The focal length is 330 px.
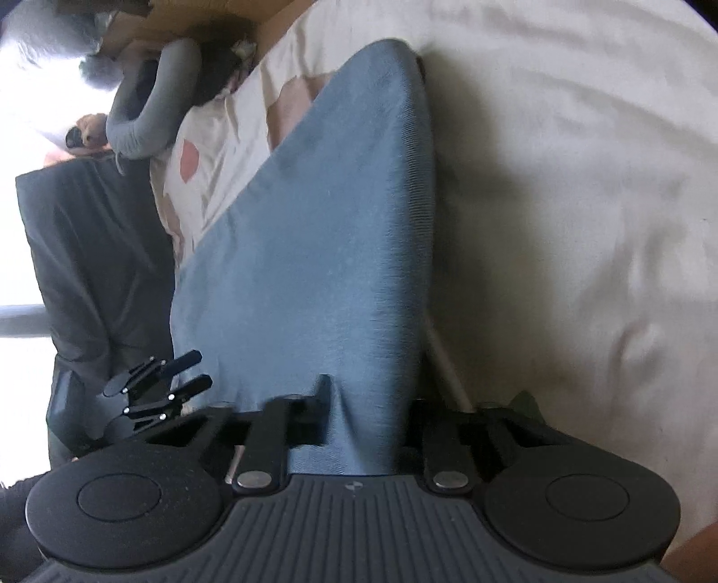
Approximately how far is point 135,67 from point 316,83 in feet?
1.952

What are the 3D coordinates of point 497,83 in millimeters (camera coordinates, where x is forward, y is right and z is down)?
(134, 69, -114)

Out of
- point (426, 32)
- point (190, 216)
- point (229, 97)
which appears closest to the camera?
point (426, 32)

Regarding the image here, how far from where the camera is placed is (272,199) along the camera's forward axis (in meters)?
0.271

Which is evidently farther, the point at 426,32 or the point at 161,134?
the point at 161,134

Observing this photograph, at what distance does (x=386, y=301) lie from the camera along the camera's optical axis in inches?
4.59

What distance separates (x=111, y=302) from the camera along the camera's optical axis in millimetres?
649

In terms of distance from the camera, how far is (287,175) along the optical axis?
248 mm

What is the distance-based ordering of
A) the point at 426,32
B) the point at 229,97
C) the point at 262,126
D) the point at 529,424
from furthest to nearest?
the point at 229,97, the point at 262,126, the point at 426,32, the point at 529,424

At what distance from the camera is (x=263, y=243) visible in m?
0.284

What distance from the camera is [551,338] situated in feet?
0.419

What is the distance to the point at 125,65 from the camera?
45.7 centimetres

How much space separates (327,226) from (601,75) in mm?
171

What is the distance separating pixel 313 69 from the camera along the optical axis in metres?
0.256

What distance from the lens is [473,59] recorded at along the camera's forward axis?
0.142 metres

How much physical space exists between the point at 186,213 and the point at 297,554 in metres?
0.612

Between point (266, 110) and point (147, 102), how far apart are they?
0.346 metres

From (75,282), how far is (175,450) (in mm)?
837

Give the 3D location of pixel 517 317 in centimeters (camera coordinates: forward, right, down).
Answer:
(14.0, 6.9, 0.4)

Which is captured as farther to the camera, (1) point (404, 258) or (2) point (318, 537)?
(1) point (404, 258)

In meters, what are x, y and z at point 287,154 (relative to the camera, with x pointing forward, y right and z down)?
(0.245, -0.059, -0.123)

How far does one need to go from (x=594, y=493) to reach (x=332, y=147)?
202 mm

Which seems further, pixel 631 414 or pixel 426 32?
pixel 426 32
